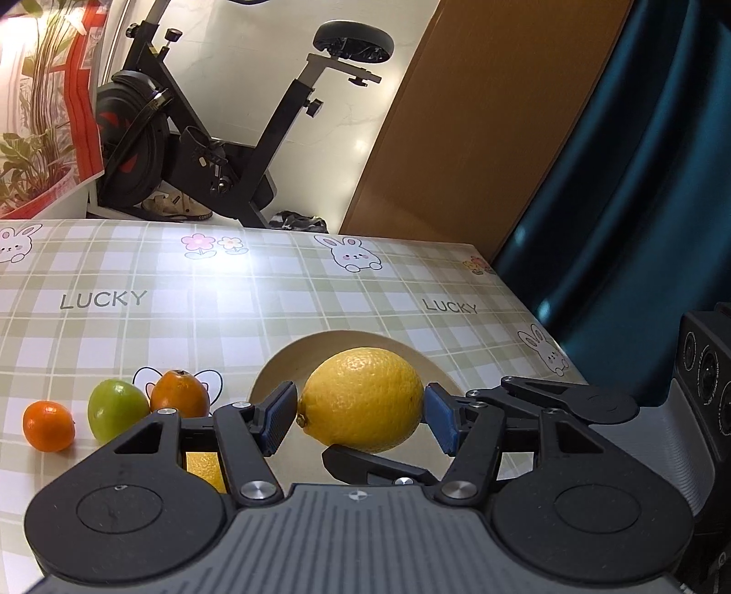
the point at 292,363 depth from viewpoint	264 mm
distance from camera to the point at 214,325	289 mm
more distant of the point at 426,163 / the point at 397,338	the point at 426,163
